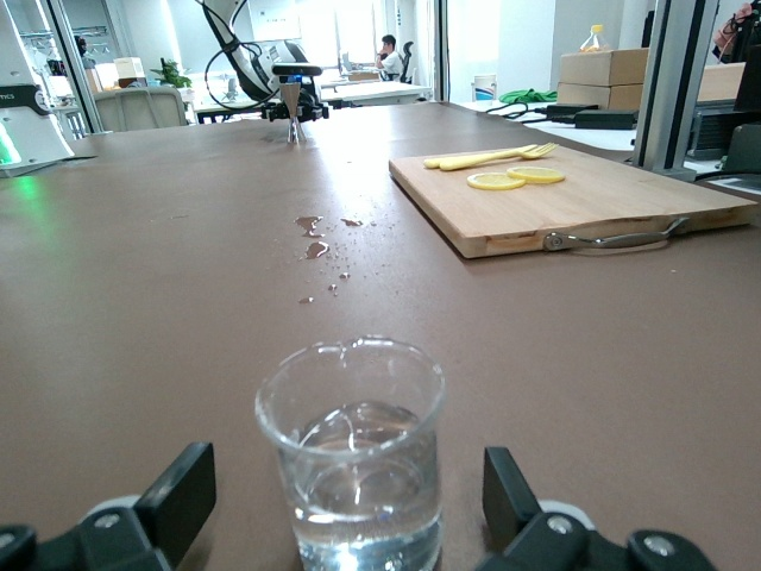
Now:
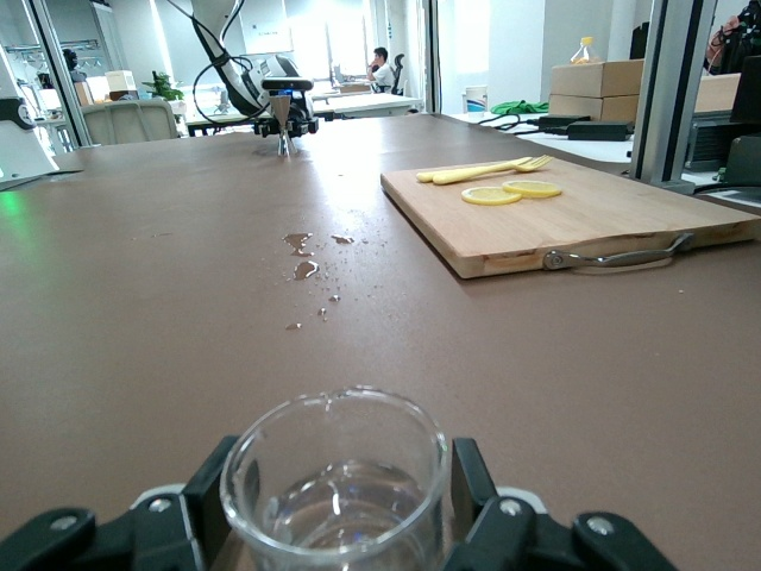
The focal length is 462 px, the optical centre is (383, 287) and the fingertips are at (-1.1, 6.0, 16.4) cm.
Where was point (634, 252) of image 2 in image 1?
[631, 235]
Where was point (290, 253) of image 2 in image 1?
[302, 235]
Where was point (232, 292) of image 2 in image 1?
[247, 269]
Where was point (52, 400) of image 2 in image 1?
[75, 368]
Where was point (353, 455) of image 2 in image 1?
[364, 397]
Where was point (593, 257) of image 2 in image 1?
[592, 239]
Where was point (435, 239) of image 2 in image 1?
[441, 222]
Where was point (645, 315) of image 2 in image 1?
[637, 292]
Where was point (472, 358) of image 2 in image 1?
[473, 329]
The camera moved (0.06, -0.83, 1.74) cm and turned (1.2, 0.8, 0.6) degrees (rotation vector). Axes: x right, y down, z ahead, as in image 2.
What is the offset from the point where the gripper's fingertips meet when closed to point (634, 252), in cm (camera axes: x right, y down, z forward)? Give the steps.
In image 1: (631, 235)
Lens distortion: small
With the camera's turn undone = (631, 235) rotated by (-1.2, -0.8, -0.6) degrees = (622, 243)
Parallax in x = 622 − 634 = -12 px
Pixels from centre = 622 − 383 = 239 px
Depth = (focal length × move right − pixels from centre × move ahead) / parallax = (462 × 0.06 − 239 × 1.74) / (-12) = (27.72 − 415.86) / (-12) = -388.14 / (-12) = 32.3 cm
Right of the camera ≈ 17.7 cm
Down from the camera ≈ -2.5 cm
From the fingertips = (right, down, depth) − fingertips = (17.7, -2.5, 32.3) − (-1.1, 6.0, 16.4) = (18.8, -8.5, 15.9) cm
Between the fingers? no
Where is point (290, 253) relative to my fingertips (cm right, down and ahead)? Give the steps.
In image 1: (302, 235)
Lens distortion: small
With the camera's turn undone = (302, 235) rotated by (-1.2, -0.8, -0.6) degrees = (295, 246)
Parallax in y = 246 − 253 = -7 px, too small to triangulate
Depth ≈ 40.1 cm
Right of the camera = (x − centre x) × depth / focal length = (290 − 383) × 40.1 / 462 = -8.1 cm
Down from the camera = (y − centre y) × depth / focal length = (253 − 287) × 40.1 / 462 = -3.0 cm
From the fingertips = (right, down, depth) − fingertips = (-8.1, -3.0, 40.1) − (-1.1, 6.0, 16.4) = (-7.0, -9.0, 23.7) cm
Between the fingers? no
